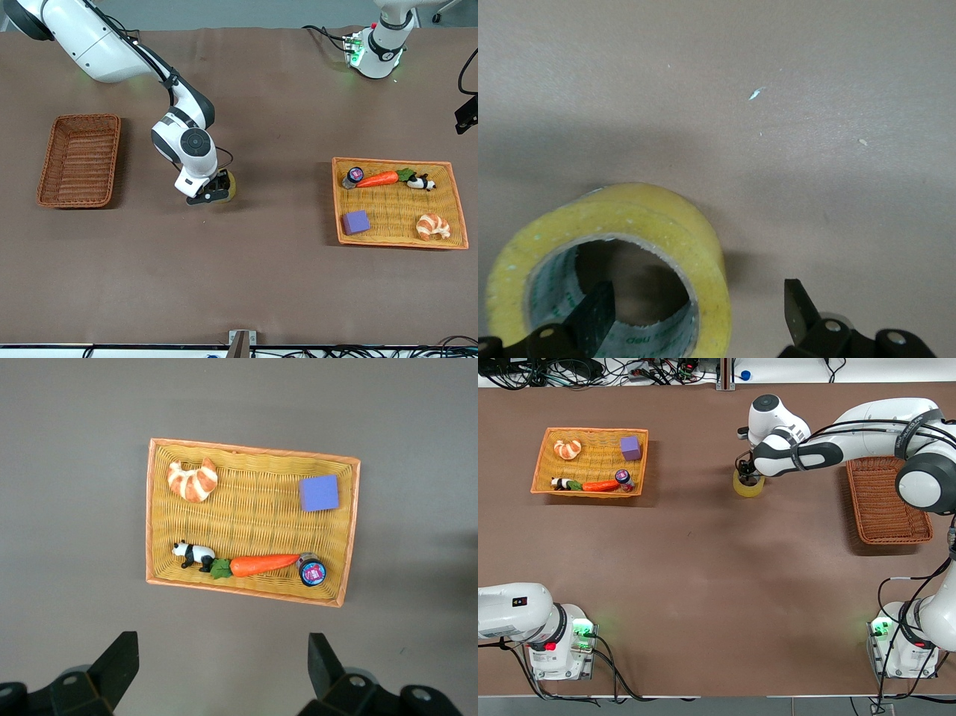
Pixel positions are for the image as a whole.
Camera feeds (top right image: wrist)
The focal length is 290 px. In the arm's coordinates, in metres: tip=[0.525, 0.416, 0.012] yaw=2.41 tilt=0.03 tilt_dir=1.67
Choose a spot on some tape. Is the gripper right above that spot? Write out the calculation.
Tape: pixel (665, 224)
Where the gripper would land: (699, 285)
Error right in the image ≈ -0.011 m
Error up in the image ≈ 0.047 m
Image right, in the arm's axes = (cos(yaw), sin(yaw)) = (cos(2.41), sin(2.41)) = (-0.744, 0.668)
Image up, in the arm's axes = (-sin(yaw), cos(yaw)) = (-0.668, -0.744)
Move = error right * image right + error up * image up = -0.011 * (-0.744, 0.668) + 0.047 * (-0.668, -0.744) = (-0.023, -0.042) m
Goal = tip + move = (0.525, 0.416) + (-0.023, -0.042) = (0.502, 0.374) m
Distance to move = sqrt((-0.023)^2 + (-0.042)^2) = 0.048 m
Lined up (within 0.02 m)? 0.048 >= 0.02, so no
